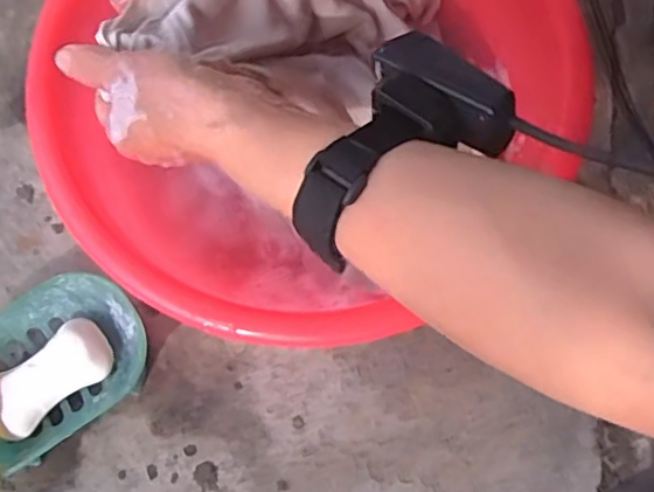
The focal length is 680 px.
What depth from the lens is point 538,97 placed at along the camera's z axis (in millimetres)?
489

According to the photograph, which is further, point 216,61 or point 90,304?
point 90,304

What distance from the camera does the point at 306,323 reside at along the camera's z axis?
39.9cm

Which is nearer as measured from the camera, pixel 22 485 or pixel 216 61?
pixel 216 61

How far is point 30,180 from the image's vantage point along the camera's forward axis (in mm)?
555

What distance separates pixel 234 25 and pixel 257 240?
5.70 inches

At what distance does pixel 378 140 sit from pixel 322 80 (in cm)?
16.5

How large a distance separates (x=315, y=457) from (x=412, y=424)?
74mm

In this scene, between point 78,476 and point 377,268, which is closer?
point 377,268

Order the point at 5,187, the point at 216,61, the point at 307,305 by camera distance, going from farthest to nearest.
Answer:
the point at 5,187 > the point at 307,305 > the point at 216,61

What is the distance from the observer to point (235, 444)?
19.32 inches

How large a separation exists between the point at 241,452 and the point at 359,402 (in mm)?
93

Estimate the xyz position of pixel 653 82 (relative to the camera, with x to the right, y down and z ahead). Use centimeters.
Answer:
(27.3, -13.7, 58.0)

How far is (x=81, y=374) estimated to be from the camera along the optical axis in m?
0.462

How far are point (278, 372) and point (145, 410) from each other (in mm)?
102

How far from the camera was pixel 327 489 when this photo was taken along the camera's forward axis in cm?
48.1

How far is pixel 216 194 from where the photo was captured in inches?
19.19

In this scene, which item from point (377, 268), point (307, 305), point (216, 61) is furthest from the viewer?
point (307, 305)

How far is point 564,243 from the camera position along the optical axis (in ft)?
0.777

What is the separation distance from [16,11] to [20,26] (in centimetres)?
1.9

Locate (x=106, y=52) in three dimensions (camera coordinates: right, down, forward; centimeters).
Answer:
(-12.1, -10.7, 37.3)

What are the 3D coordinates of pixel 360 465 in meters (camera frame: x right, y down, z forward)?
(0.024, 0.157, 0.486)

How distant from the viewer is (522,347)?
234mm
